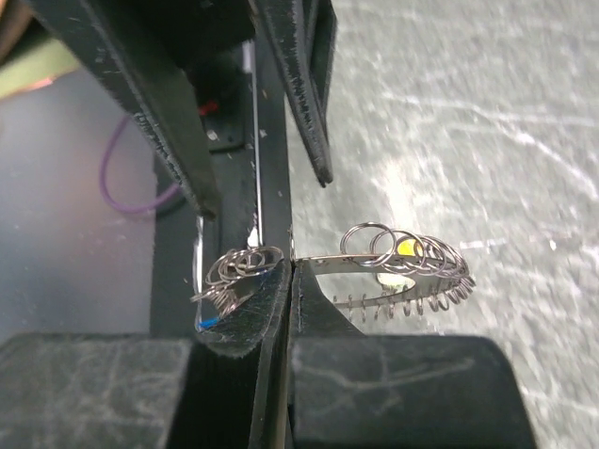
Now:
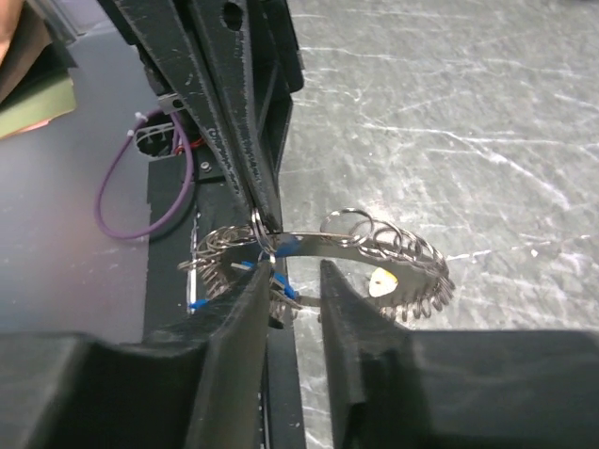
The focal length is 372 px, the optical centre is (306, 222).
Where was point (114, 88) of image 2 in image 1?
hidden
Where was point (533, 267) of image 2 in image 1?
[550, 260]
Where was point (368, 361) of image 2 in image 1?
on the gripper
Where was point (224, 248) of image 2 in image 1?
moved
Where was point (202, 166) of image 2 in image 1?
[210, 136]
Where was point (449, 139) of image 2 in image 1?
[474, 115]
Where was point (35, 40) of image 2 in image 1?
out of view
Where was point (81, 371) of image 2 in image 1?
on the gripper
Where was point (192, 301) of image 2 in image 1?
[198, 278]
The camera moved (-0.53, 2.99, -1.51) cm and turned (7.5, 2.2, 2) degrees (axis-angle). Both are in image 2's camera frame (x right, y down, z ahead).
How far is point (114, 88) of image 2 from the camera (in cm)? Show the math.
Match in image 1: hidden, so can't triangulate
Depth ~ 56.4 cm
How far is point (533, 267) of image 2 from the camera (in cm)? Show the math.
Match in image 1: (550, 260)
Lens distortion: small
Without the rotation = (550, 260) rotated by (-7.5, -2.2, -2) degrees = (537, 300)
Disparity in y = 300 - 267 = 33 px
Pixels from centre = 300 - 222 = 78 px
Depth = (focal length * move down - pixels from centre * move ahead) / disparity = (372 * 2.99 - 78 * (-1.51)) / 33 = (1112.28 - (-117.78)) / 33 = 1230.06 / 33 = 37.3 cm
